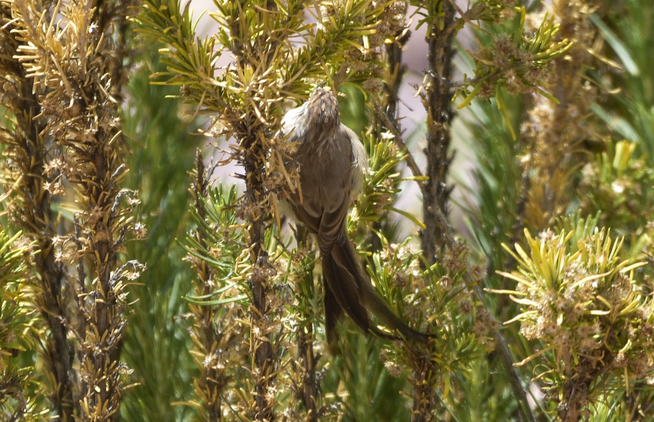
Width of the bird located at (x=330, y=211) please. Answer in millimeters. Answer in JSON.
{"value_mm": 42}
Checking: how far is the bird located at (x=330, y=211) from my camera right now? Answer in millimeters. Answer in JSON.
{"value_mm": 588}
